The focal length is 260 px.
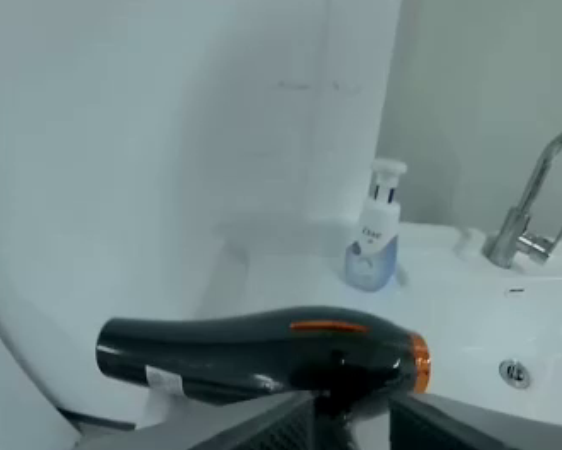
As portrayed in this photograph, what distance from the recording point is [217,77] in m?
0.344

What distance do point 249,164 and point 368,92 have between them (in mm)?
198

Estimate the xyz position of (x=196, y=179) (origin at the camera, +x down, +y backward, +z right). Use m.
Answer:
(-0.069, -0.400, -0.128)

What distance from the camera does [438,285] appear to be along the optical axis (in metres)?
0.314

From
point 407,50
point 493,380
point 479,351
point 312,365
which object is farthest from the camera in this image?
point 407,50

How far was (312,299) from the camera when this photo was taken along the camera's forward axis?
30.7 cm

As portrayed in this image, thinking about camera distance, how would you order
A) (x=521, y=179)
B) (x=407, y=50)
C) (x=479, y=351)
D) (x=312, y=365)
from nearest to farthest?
(x=312, y=365) → (x=479, y=351) → (x=407, y=50) → (x=521, y=179)

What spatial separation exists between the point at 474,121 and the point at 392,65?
0.223 meters

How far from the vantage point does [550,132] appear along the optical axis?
17.02 inches

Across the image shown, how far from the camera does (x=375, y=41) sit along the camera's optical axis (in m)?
0.310

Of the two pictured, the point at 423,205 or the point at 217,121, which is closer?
the point at 217,121

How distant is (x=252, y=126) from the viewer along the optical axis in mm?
367

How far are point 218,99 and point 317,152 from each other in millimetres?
156

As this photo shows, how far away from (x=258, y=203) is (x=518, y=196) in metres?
0.667

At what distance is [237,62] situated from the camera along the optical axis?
0.335 metres

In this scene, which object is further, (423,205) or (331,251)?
(423,205)

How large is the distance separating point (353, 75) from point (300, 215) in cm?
21.9

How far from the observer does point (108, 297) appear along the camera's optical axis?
48.5cm

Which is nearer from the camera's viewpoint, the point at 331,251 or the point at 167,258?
the point at 331,251

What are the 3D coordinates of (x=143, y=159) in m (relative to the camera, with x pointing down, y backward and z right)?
(-0.102, -0.390, -0.209)

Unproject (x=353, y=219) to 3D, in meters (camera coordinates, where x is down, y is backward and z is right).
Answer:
(-0.012, -0.408, 0.116)

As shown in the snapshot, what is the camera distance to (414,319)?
0.278 m

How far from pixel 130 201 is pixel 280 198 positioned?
245mm
